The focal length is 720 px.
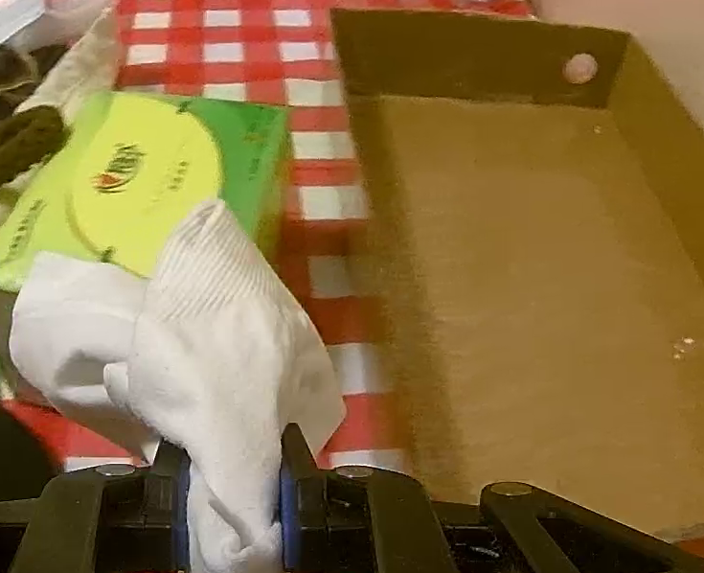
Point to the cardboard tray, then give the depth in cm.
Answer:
[598, 296], 36.8 cm

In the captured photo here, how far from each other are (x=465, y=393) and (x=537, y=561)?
23.9 cm

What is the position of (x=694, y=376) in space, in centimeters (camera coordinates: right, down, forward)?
(17.8, 4.6, 33.9)

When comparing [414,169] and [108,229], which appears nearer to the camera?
[108,229]

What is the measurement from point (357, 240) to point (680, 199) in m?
0.204

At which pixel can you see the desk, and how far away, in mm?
[234, 9], 538 mm

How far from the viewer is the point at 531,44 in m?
0.451

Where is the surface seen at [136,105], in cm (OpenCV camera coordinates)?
(-9.4, -8.0, 30.1)

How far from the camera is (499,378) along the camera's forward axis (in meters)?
0.326

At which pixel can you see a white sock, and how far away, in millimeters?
[195, 334], 142 millimeters

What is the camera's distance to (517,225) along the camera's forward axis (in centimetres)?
39.7

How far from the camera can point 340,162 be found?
1.374 ft

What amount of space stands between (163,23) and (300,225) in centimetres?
24.7

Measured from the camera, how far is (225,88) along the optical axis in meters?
0.461

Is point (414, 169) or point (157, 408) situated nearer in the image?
point (157, 408)

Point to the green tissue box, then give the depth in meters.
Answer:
(157,171), 0.270 meters

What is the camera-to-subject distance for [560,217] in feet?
1.331

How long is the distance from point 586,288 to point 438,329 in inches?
3.61

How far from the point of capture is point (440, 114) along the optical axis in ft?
1.504

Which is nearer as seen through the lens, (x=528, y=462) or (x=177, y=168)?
(x=177, y=168)

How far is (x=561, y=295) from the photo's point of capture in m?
0.366
